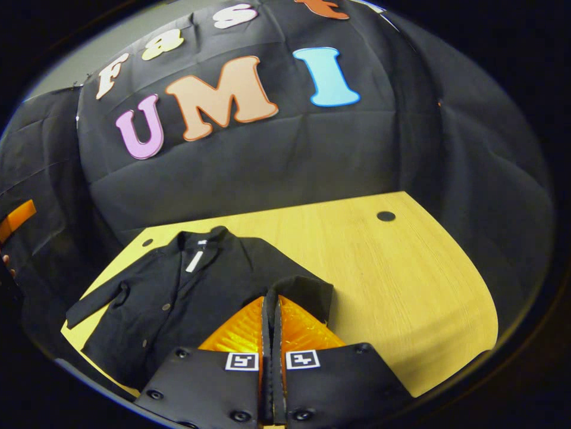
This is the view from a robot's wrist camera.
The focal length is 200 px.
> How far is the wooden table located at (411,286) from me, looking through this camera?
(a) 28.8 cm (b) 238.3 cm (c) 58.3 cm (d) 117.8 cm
a
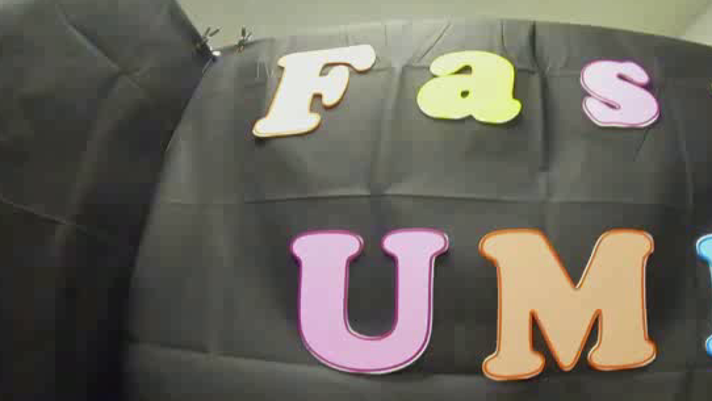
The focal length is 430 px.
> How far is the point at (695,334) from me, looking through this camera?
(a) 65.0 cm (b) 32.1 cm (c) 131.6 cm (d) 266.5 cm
a
